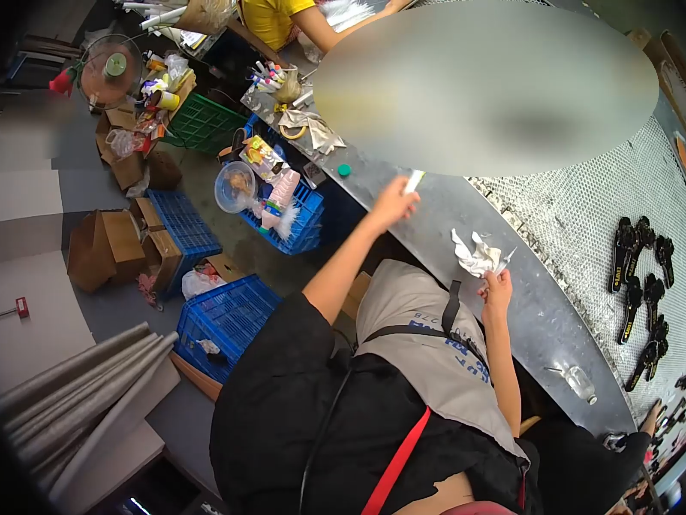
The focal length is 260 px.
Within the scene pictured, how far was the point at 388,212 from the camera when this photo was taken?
1.720ft

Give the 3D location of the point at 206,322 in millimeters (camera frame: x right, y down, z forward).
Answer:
(-659, 317, 1118)

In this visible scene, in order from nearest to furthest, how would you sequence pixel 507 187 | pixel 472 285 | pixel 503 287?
pixel 503 287, pixel 507 187, pixel 472 285

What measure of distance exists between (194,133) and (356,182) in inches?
49.56

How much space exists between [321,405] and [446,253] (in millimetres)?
552

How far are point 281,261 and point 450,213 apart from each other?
4.245 feet

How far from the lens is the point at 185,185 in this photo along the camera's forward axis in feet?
6.390

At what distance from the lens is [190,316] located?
1104 mm

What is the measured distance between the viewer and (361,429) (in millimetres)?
174

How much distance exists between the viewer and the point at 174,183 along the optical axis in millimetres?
1886

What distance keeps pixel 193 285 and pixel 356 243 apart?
1.420 meters

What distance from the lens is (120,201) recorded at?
1.421m

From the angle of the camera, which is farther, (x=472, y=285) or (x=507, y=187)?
(x=472, y=285)

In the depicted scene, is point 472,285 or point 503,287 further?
point 472,285

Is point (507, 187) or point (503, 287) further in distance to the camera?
point (507, 187)

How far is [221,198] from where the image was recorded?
0.848 m

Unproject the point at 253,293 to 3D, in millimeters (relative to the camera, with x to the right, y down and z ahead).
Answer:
(-562, 230, 1581)

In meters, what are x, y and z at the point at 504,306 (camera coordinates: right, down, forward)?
(0.355, 0.112, 0.497)

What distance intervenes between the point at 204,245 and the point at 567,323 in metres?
2.038

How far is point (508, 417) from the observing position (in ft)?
1.115

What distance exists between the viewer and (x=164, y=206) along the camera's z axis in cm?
157.1

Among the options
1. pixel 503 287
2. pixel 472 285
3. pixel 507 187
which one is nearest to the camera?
pixel 503 287

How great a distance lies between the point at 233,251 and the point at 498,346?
6.032 ft
